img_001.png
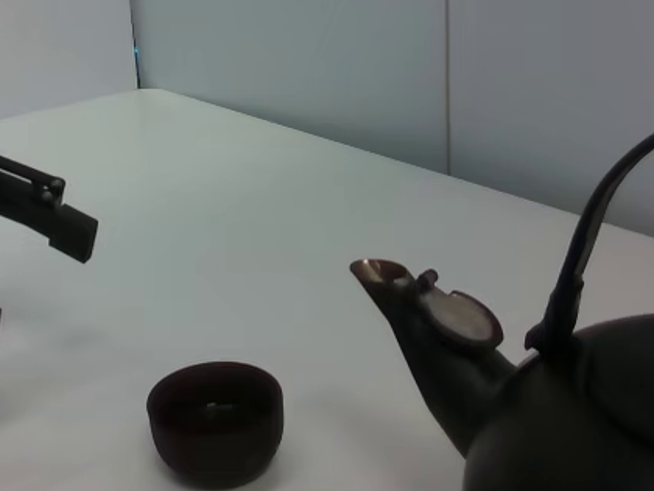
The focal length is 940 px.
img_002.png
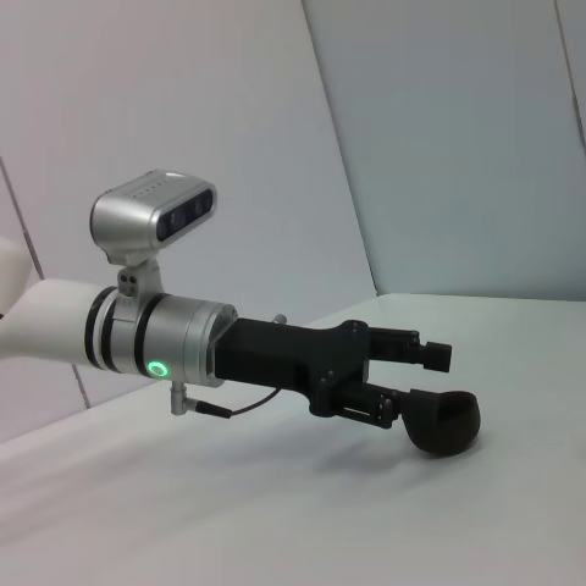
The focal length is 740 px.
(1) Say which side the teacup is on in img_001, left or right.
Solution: Left.
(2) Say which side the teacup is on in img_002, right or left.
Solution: Right.
